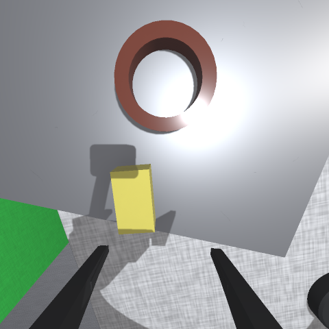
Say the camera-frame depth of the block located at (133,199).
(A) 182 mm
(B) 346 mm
(A) 182 mm
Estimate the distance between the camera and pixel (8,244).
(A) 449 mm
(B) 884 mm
(A) 449 mm
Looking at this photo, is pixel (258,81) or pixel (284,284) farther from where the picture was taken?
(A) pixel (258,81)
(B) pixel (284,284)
(B) pixel (284,284)
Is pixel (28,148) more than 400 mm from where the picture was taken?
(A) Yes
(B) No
(B) No
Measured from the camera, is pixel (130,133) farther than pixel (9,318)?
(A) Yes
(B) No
(B) No
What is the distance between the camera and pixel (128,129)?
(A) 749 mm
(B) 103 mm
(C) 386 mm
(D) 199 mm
(D) 199 mm
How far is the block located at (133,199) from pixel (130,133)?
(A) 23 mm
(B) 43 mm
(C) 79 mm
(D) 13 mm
(C) 79 mm
